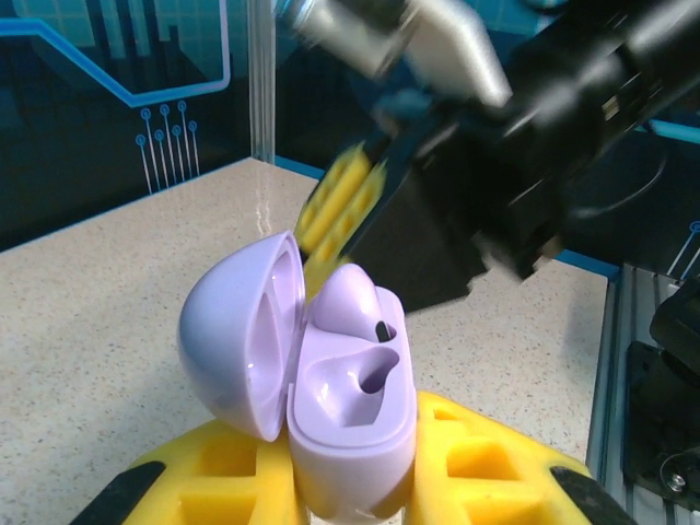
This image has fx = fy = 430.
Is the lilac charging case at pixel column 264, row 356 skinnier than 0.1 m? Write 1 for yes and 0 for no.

1

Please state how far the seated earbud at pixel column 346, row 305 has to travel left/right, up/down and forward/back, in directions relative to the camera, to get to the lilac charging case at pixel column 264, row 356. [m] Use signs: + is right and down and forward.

-0.013, 0.007, -0.011

